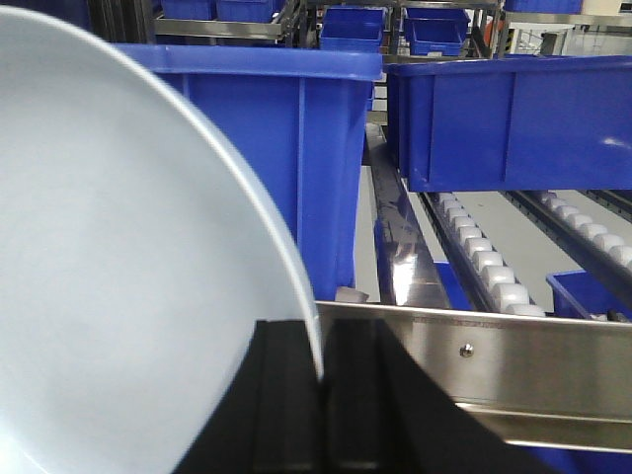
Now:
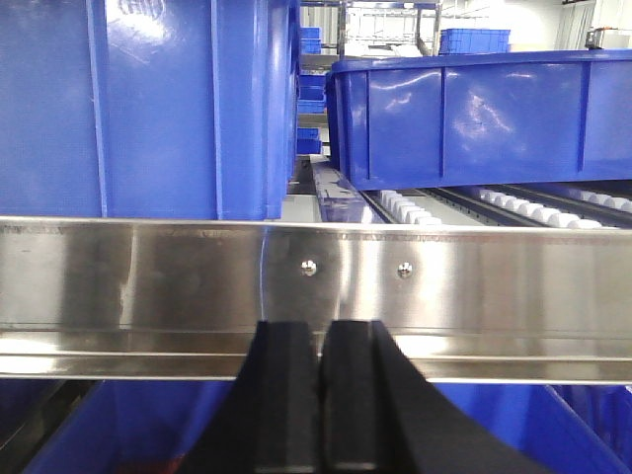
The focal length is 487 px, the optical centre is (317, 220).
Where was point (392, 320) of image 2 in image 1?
[452, 391]
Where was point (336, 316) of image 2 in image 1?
hidden
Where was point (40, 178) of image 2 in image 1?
hidden
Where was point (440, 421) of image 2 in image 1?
on the gripper
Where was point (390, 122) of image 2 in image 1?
[453, 126]
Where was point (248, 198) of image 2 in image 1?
[324, 276]
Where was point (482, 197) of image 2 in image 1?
[543, 200]
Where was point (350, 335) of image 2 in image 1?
on the gripper
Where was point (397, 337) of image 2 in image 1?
hidden
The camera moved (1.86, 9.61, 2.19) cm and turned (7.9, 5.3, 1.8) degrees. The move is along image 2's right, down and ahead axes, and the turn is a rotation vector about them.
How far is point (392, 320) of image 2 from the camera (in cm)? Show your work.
Same point in image 1: (452, 391)
Lens distortion: small
Corrected for the turn = (452, 391) rotated by (-7.9, -5.3, -1.8) degrees = (418, 462)
Parallax in y = 462 − 320 = 142 px
Pixels from centre = 462 − 220 = 242 px
Depth = (focal length × move down − pixels from centre × move ahead) ÷ parallax = (487 × 9.61 − 242 × 2.19) ÷ 142 = (4680.07 − 529.98) ÷ 142 = 4150.09 ÷ 142 = 29.2 cm
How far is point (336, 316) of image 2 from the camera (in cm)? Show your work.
Same point in image 1: hidden, so can't triangulate
Estimated depth ≈ 29.1 cm
